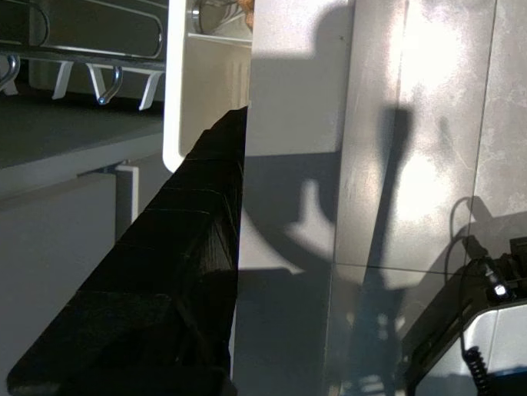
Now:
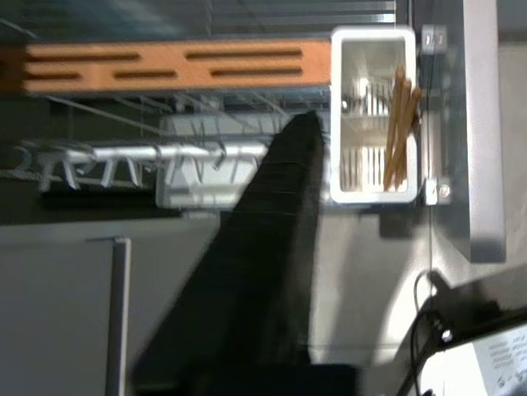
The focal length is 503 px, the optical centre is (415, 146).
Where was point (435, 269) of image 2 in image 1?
[476, 197]
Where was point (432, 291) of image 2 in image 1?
[472, 218]
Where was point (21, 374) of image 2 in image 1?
[3, 371]
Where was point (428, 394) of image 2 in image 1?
[473, 350]
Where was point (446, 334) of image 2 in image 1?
[500, 289]
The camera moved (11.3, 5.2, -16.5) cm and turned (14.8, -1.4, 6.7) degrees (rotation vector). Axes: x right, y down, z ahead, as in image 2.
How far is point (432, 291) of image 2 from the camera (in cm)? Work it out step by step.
In image 1: (472, 218)
Lens distortion: small
Without the rotation = (472, 218) rotated by (-14.8, 1.4, -6.7) degrees = (506, 350)
Shift in x = 506 - 432 = 74 px
Pixels from centre = 506 - 415 = 91 px
Depth = (focal length * move right - pixels from centre * move ahead) / shift = (503 * 11.3 - 91 * (-16.5)) / 74 = (5683.9 - (-1501.5)) / 74 = 7185.4 / 74 = 97.1 cm
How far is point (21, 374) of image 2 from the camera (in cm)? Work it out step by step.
In image 1: (3, 371)
Lens distortion: small
Without the rotation = (3, 371) rotated by (-14.8, 1.4, -6.7) degrees = (-9, 602)
Shift in y = 602 - 374 = 228 px
Pixels from centre = 602 - 146 = 456 px
Depth = (focal length * move down - pixels from centre * move ahead) / shift = (503 * 5.2 - 456 * (-16.5)) / 228 = (2615.6 - (-7524)) / 228 = 10139.6 / 228 = 44.5 cm
